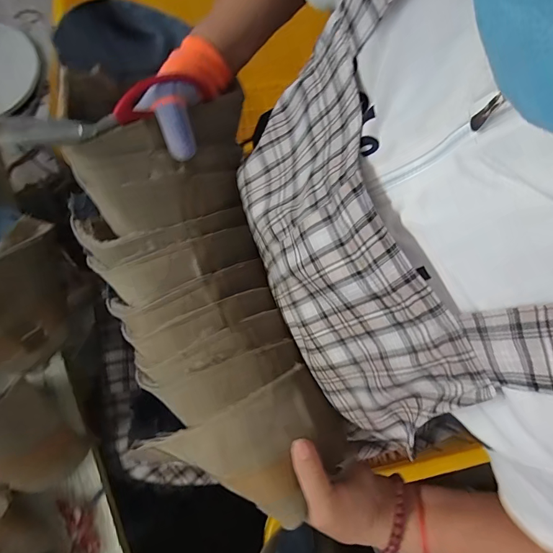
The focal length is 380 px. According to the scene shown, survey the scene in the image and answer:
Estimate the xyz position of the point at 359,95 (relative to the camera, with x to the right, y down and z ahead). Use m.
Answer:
(0.051, -0.112, 0.235)

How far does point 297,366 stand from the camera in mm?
337

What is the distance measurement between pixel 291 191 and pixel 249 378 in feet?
0.515

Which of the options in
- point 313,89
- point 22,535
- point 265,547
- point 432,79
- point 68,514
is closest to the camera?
point 432,79

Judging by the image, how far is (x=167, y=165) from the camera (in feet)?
1.116

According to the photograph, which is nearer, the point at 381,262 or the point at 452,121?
the point at 452,121

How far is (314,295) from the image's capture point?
28.3 centimetres

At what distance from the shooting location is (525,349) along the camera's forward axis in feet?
0.571

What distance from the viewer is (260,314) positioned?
35.2 cm

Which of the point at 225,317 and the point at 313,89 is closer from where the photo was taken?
the point at 313,89

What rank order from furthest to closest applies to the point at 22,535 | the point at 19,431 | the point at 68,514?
the point at 68,514, the point at 22,535, the point at 19,431

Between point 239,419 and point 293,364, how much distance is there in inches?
2.63

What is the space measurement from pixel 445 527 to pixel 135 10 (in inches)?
22.96

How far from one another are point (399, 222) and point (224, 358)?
183mm

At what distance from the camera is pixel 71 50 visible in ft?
1.182

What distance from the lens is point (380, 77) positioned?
225 millimetres

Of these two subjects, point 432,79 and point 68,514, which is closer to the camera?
point 432,79

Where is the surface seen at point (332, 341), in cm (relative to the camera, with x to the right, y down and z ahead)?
(4.3, 4.9, 28.8)

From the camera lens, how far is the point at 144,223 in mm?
347

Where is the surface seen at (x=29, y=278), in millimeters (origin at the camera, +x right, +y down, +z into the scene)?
(-262, 3, 403)

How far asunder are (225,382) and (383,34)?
0.268m

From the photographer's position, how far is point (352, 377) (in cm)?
29.1

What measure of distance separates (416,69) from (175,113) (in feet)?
0.696
